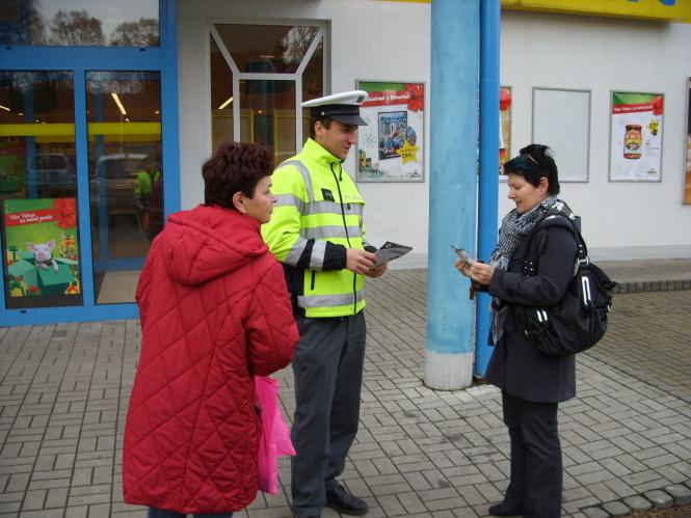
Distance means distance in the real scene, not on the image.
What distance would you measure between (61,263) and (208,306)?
5810 mm

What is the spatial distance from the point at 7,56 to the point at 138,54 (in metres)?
1.27

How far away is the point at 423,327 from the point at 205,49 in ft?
15.2

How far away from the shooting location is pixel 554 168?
334 centimetres

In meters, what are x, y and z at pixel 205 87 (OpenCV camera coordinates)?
(-1.79, -2.18, 9.34)

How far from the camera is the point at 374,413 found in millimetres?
5066

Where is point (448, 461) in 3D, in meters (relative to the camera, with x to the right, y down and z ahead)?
(0.61, 1.19, 4.32)

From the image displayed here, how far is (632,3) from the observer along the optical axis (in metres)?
10.8

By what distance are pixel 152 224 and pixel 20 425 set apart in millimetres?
3439

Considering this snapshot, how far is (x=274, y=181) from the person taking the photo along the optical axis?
3.36 m

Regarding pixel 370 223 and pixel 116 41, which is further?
pixel 370 223

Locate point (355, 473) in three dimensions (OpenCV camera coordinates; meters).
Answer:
(0.06, 1.22, 4.14)

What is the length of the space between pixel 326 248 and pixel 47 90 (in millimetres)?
5392

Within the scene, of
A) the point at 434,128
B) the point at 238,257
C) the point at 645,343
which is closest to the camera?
the point at 238,257

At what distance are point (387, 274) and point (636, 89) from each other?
502 centimetres

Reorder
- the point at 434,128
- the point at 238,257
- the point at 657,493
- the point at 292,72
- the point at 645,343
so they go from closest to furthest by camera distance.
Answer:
the point at 238,257 → the point at 657,493 → the point at 434,128 → the point at 645,343 → the point at 292,72

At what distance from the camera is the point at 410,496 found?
3.88 m

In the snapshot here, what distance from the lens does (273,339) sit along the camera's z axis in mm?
2444

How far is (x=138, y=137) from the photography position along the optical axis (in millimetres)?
7709

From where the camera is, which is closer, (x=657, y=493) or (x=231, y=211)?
(x=231, y=211)

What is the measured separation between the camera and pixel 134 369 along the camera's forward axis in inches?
237

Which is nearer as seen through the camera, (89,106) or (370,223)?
(89,106)

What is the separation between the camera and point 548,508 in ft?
10.9
